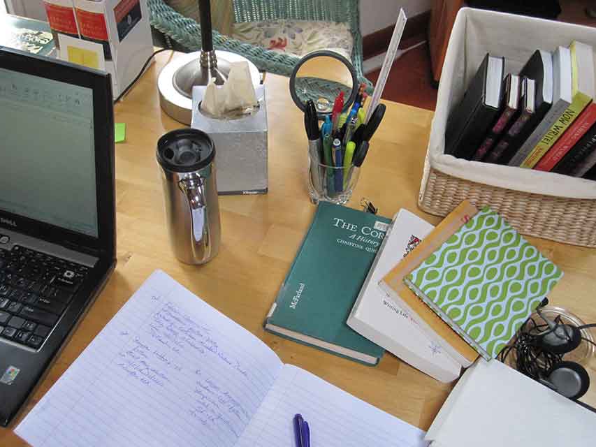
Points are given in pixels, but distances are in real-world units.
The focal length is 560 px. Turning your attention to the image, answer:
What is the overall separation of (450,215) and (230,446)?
1.46 feet

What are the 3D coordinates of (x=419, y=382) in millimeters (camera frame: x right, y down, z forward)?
(152, 199, 704)

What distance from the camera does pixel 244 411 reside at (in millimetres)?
652

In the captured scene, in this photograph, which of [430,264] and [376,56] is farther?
[376,56]

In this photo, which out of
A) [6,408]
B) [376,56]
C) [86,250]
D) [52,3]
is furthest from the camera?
[376,56]

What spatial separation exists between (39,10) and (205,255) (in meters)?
0.79

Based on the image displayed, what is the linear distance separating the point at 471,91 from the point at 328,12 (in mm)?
1008

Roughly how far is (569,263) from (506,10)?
1519mm

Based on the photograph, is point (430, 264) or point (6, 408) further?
point (430, 264)

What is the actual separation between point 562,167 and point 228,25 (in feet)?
3.80

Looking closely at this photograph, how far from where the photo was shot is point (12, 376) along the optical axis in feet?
2.12

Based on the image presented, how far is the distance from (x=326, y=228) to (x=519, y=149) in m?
0.30

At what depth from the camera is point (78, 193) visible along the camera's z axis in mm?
697

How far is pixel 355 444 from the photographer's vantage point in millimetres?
638

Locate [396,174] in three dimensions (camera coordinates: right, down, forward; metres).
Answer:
(0.17, -0.08, 0.95)

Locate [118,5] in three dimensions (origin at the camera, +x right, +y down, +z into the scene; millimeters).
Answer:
(-297, -361, 929)

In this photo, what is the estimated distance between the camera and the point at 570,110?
0.76 metres

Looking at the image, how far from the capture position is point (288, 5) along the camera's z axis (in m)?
1.75

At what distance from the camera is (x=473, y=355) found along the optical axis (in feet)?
2.27

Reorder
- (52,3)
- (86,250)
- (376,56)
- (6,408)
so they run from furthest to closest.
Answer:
(376,56) > (52,3) > (86,250) > (6,408)

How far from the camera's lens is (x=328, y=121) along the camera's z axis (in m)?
0.81

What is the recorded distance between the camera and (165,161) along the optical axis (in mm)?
679

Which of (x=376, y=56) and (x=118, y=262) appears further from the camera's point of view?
(x=376, y=56)
